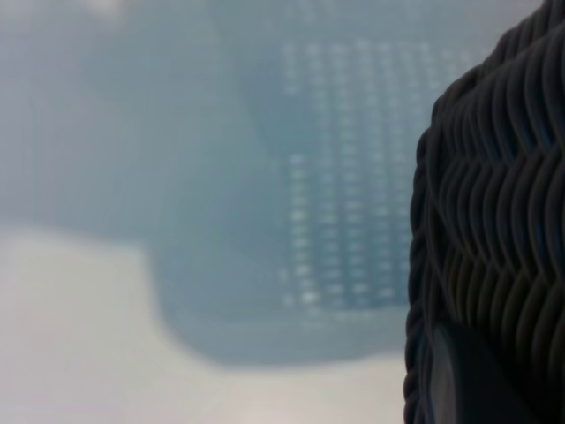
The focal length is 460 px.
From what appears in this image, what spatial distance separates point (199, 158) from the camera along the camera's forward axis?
0.179 meters

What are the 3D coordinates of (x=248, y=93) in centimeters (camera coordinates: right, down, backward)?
(-1.6, -4.3, -18.6)

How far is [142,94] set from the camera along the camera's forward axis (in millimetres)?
175

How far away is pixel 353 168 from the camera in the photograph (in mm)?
196

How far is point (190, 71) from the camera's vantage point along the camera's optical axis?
180mm

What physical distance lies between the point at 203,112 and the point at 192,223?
4.4cm

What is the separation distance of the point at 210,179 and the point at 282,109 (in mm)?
41

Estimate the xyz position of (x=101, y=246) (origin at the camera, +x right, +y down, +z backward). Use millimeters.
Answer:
(-68, 17, -169)

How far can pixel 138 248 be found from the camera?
172mm

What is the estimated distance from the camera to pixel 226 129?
0.183 m

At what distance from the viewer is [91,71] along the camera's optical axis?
171mm

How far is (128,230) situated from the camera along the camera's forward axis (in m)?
0.171

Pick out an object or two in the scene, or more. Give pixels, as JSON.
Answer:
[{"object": "basket", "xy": [493, 229]}]

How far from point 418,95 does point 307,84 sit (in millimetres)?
52
